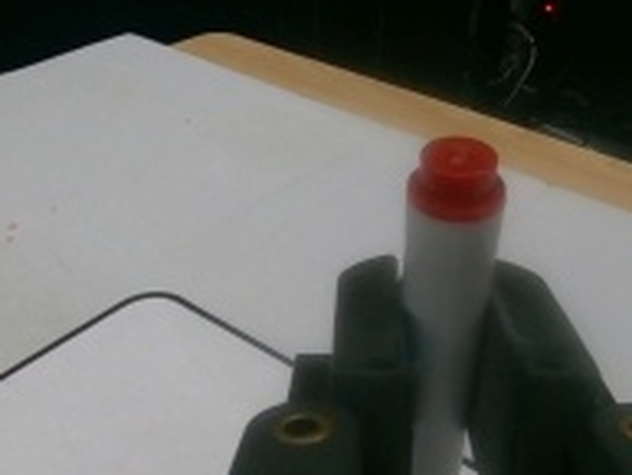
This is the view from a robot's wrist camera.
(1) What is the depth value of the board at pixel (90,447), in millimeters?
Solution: 261 millimeters, roughly.
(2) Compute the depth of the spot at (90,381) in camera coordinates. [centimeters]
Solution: 29.0 centimeters.
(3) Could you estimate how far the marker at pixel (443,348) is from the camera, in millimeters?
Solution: 89 millimeters from the camera.
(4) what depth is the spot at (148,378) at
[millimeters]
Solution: About 290 millimeters from the camera.
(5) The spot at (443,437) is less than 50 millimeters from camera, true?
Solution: no
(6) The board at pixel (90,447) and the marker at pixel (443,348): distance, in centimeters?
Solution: They're about 20.8 centimeters apart.
